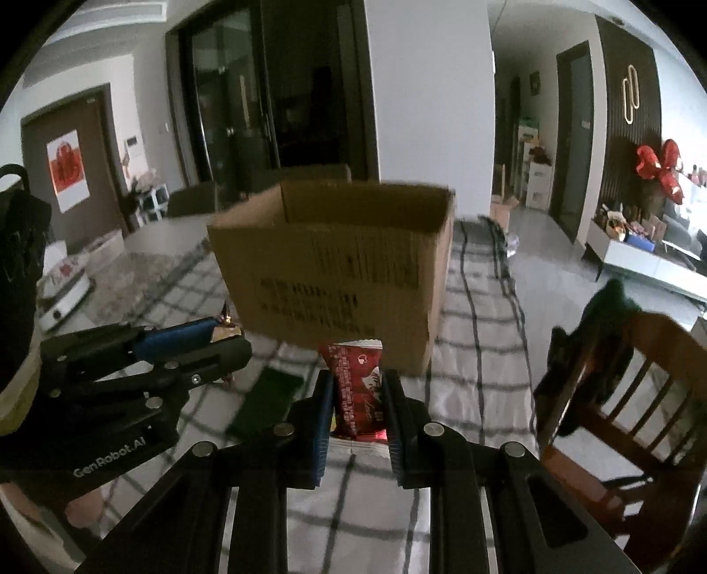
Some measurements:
Along the camera's viewing axis, the red packet located at (356, 389) is 10.9 cm out.
The spot at pixel (398, 123) and the red packet located at (356, 389) are 138.1 cm apart.
Along the camera's viewing axis, the spot at pixel (363, 156) is 141.6 cm out.
Depth comparison of the spot at pixel (263, 120) and the spot at pixel (335, 203): the farther is the spot at pixel (263, 120).
The depth of the spot at pixel (541, 238) is 208.8 cm.
Checking the spot at pixel (440, 286) against the spot at pixel (398, 123), the one with less depth is the spot at pixel (440, 286).
The vector from the spot at pixel (541, 238) to the spot at pixel (335, 203) has a length of 253.8 cm.
